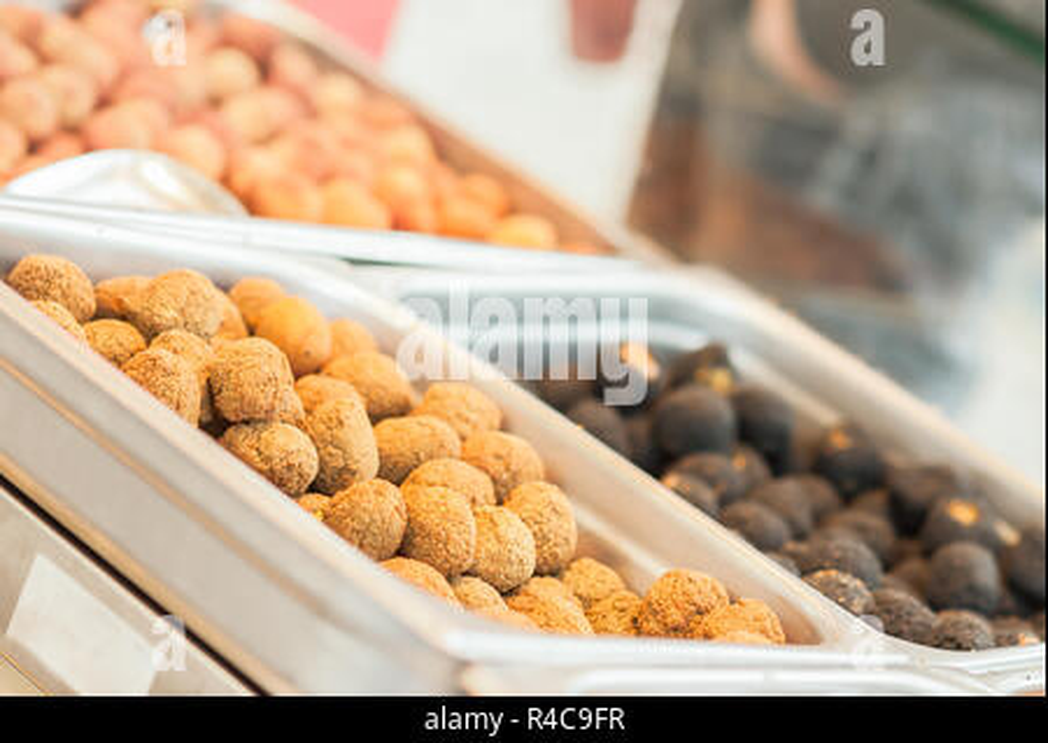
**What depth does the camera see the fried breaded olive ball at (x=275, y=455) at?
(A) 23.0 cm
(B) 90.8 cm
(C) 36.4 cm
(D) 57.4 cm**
(D) 57.4 cm

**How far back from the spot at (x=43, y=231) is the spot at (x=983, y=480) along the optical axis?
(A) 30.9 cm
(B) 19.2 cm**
(B) 19.2 cm

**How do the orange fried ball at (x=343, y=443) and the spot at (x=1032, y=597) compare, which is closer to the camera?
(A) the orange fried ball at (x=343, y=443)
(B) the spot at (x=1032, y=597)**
(A) the orange fried ball at (x=343, y=443)

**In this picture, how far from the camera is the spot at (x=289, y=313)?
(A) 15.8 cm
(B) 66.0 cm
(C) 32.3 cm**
(B) 66.0 cm

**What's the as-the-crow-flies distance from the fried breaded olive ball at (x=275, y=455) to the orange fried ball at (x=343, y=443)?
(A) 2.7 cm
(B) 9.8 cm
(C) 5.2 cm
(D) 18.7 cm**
(A) 2.7 cm

